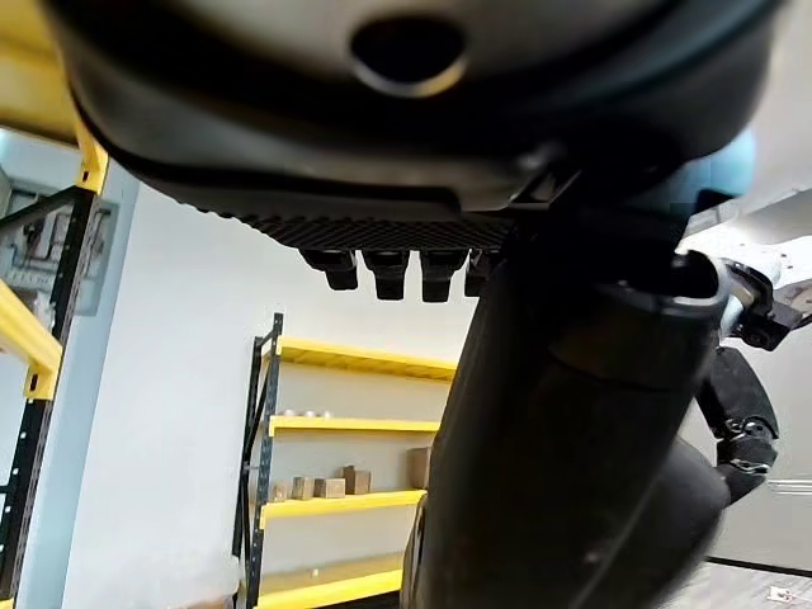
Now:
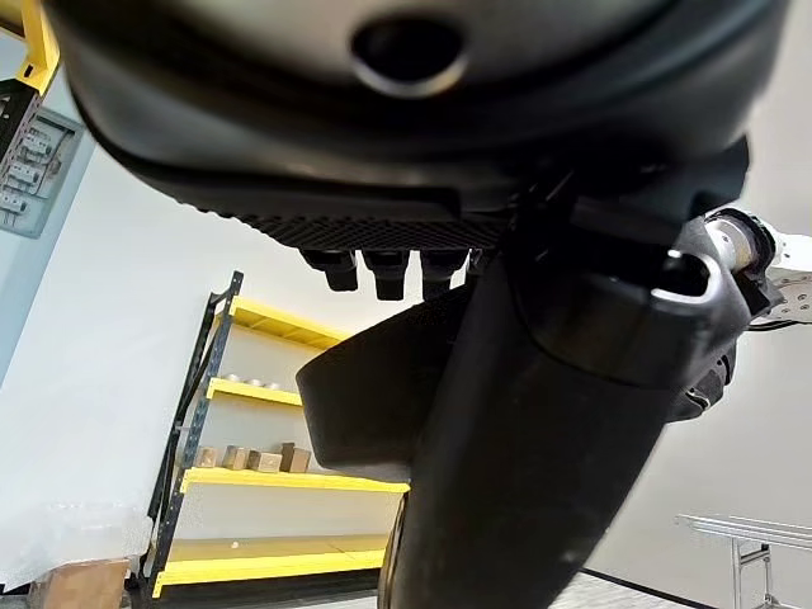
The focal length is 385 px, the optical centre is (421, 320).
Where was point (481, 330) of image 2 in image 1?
on the gripper
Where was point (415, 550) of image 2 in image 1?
on the gripper
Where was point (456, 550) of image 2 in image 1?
moved
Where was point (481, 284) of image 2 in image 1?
on the gripper
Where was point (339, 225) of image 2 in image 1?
on the gripper
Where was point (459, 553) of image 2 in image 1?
moved
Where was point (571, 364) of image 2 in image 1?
on the gripper
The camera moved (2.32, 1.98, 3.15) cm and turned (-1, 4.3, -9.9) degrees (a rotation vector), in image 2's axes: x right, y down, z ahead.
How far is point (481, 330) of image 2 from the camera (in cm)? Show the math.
Same point in image 1: it moves with the camera, so can't triangulate
Depth by eye ≈ 6.8 cm
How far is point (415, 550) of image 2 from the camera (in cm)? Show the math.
Same point in image 1: it moves with the camera, so can't triangulate
Depth by eye ≈ 8.4 cm
